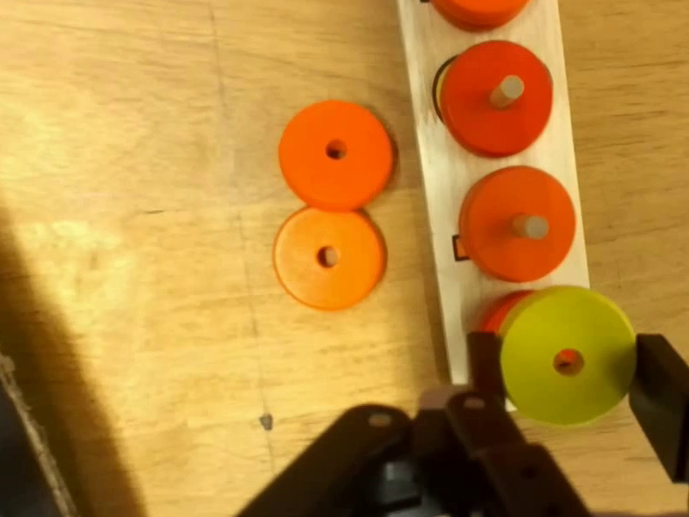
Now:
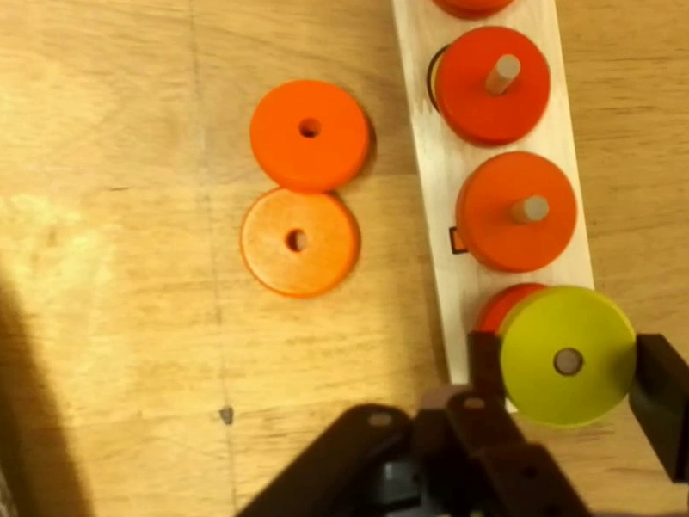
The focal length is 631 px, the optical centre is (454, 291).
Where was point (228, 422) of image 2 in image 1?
[268, 428]
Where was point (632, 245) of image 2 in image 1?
[647, 247]
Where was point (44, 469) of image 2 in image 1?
[99, 477]
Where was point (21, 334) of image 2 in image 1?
[70, 353]
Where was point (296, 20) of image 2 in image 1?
[317, 39]
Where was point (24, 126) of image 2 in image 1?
[60, 155]
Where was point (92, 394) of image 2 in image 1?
[140, 407]
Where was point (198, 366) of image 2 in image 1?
[237, 376]
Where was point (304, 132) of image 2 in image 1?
[330, 152]
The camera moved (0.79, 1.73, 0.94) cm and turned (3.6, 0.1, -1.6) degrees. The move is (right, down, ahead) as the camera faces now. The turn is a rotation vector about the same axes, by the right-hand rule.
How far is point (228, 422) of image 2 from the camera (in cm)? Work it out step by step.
Match in image 1: (268, 428)
Lens distortion: small
Without the rotation = (268, 428) rotated by (-3.6, -0.1, 1.6) degrees = (260, 465)
Disparity in y = 465 − 422 = 43 px
Pixels from centre = 465 − 291 = 174 px
Depth = (focal length × move down − pixels from centre × move ahead) ÷ disparity = (631 × 1.73 − 174 × 0.94) ÷ 43 = (1091.63 − 163.56) ÷ 43 = 928.07 ÷ 43 = 21.6 cm
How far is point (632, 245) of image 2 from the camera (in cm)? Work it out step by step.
Match in image 1: (647, 247)
Lens distortion: small
Without the rotation = (647, 247) rotated by (-3.6, -0.1, 1.6) degrees = (646, 292)
Disparity in y = 292 − 245 = 47 px
Pixels from centre = 292 − 291 = 1 px
Depth = (focal length × move down − pixels from centre × move ahead) ÷ disparity = (631 × 1.73 − 1 × 0.94) ÷ 47 = (1091.63 − 0.94) ÷ 47 = 1090.69 ÷ 47 = 23.2 cm
